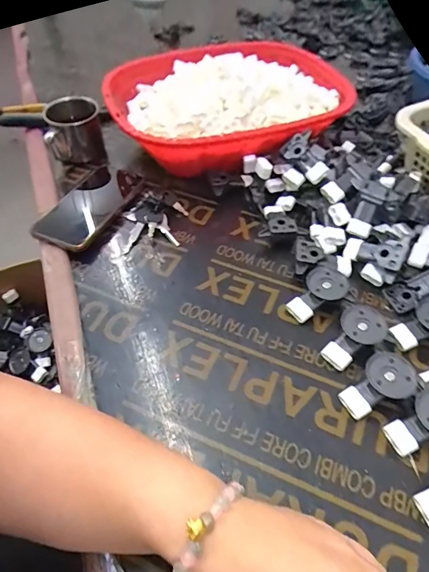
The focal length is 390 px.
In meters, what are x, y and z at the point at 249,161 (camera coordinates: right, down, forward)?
(0.048, -0.171, 0.542)

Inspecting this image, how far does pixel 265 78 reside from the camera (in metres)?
0.552

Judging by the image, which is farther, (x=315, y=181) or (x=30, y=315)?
(x=30, y=315)

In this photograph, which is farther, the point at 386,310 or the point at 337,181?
the point at 337,181

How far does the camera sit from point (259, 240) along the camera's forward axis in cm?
49.4

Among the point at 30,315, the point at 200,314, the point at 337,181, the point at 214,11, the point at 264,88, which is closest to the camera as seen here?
the point at 200,314

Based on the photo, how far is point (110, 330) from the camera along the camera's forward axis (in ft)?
1.347

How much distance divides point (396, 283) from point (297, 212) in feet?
0.518

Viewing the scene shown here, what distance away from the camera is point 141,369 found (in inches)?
15.04

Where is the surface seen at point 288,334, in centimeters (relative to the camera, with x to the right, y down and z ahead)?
(7.8, 5.1, 41.5)

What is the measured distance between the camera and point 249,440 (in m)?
0.346

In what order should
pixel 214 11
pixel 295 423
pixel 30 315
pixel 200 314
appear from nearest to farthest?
pixel 295 423 → pixel 200 314 → pixel 30 315 → pixel 214 11

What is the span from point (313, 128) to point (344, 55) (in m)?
0.473

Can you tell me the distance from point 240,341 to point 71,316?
6.96 inches

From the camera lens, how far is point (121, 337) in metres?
0.406

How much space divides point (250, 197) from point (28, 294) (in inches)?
18.43

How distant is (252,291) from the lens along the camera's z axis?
449 millimetres

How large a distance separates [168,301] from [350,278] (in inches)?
8.33

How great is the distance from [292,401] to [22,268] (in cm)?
54.6

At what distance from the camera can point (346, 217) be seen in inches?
18.58

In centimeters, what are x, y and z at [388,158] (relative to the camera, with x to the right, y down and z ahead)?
(25.3, -18.5, 57.3)

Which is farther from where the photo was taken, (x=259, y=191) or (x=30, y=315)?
(x=30, y=315)

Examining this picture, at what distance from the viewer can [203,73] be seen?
58.8 centimetres
